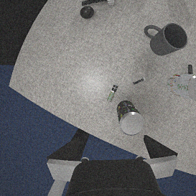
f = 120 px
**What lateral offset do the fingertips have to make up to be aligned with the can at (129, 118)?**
right 3.7 cm

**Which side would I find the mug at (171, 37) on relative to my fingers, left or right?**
right

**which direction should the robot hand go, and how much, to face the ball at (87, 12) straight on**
left 6.6 cm, up 25.3 cm

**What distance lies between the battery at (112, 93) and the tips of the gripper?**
23.6 cm

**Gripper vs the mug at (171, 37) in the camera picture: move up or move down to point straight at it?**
up

